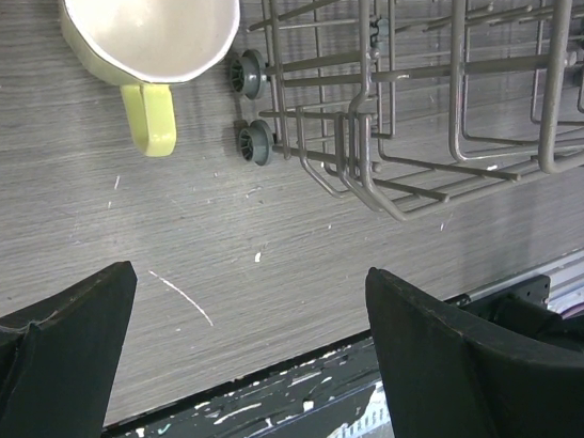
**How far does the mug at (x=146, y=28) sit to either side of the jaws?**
7.2 cm to the left

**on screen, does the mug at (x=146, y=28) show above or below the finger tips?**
above

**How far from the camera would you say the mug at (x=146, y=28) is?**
~28.2 cm

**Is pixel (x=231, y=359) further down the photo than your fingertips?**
yes

